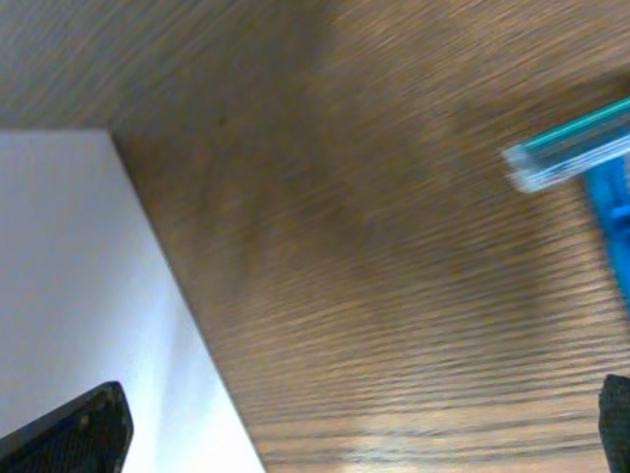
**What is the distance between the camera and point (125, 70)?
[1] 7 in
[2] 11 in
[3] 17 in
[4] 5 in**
[1]

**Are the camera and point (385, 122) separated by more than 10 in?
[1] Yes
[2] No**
[2]

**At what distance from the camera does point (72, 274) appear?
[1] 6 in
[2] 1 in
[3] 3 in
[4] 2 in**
[1]

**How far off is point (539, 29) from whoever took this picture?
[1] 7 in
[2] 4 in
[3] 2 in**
[2]

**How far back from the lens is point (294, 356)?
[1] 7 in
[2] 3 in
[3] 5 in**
[1]

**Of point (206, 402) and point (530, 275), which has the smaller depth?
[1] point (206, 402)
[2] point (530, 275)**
[2]

